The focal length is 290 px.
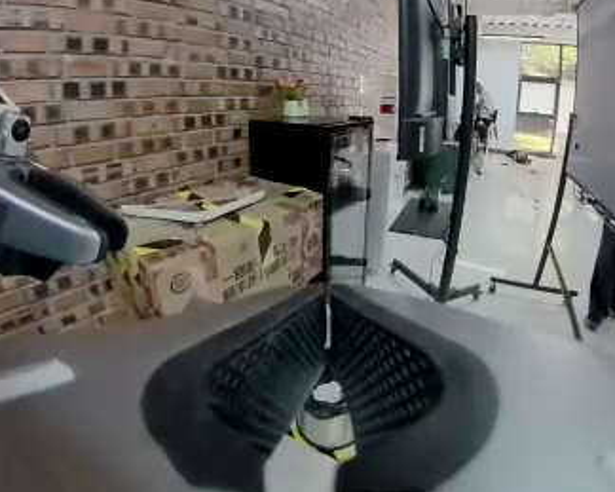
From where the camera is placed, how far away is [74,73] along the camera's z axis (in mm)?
546

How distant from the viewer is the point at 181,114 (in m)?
0.848

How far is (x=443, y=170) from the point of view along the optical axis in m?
3.066

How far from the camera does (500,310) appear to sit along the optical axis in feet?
5.019

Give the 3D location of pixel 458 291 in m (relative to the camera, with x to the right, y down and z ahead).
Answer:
(0.836, 0.293, 1.567)

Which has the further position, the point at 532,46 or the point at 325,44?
the point at 532,46

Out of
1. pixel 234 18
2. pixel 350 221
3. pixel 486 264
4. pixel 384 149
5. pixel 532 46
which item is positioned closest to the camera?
pixel 234 18

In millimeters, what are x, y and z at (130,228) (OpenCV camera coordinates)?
(-454, -21, 694)

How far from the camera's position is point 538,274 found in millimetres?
1483

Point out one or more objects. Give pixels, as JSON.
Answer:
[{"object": "hanger", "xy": [198, 206]}]

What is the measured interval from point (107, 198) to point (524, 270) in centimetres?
238.3

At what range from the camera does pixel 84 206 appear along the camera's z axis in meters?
0.202

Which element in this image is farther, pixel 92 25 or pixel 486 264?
pixel 486 264

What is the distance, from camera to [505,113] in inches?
150.78

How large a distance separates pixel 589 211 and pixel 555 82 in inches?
102.84

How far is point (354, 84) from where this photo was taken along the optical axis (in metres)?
1.634

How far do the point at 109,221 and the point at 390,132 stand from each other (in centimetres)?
155.4

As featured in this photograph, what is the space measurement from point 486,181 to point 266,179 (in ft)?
12.017
